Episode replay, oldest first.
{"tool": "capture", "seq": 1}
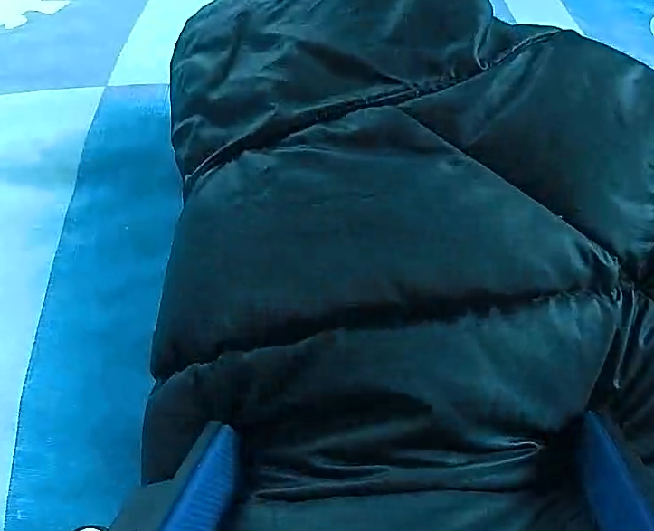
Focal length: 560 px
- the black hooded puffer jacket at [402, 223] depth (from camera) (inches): 4.1
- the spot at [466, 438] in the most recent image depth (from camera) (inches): 3.8
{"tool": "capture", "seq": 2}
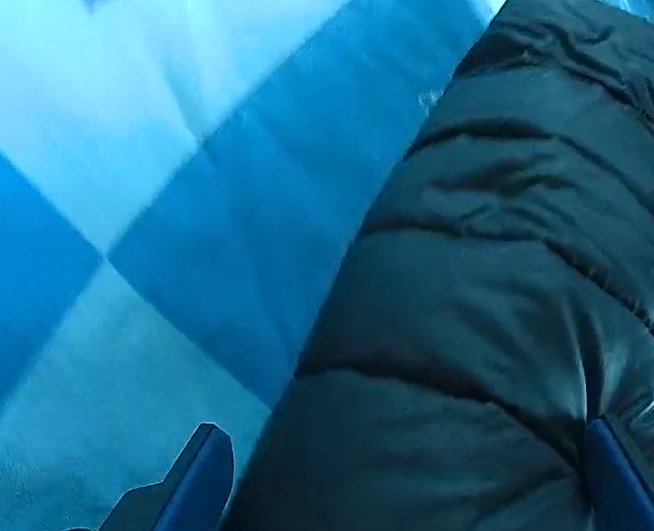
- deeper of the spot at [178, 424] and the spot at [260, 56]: spot at [260, 56]
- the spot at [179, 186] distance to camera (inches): 4.8
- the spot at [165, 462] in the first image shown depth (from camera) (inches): 4.2
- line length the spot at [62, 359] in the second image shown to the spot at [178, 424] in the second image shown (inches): 1.1
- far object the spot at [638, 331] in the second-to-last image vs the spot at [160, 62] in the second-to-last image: spot at [160, 62] in the second-to-last image
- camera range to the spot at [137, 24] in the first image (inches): 9.7
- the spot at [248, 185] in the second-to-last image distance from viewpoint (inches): 4.5
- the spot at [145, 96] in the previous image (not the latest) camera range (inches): 8.4
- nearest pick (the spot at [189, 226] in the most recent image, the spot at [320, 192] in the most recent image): spot at [189, 226] in the most recent image
